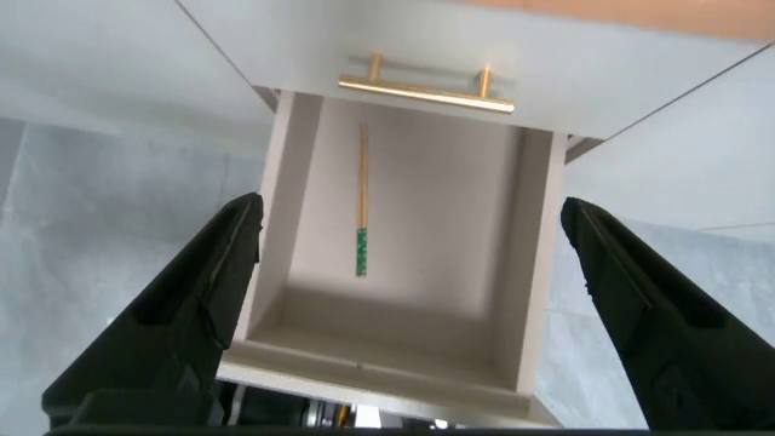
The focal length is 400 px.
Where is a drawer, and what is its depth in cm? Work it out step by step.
Location: (587, 73)
Endpoints: (203, 28), (687, 90)
Apparent size = √((687 - 203)² + (90 - 28)²) = 488 px
True size ≈ 37.9 cm
Distance = focal length × true size / apparent size = 400 × 37.9 / 488 = 31.1 cm
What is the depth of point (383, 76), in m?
0.348
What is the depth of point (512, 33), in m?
0.260
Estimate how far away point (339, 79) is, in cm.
34.1
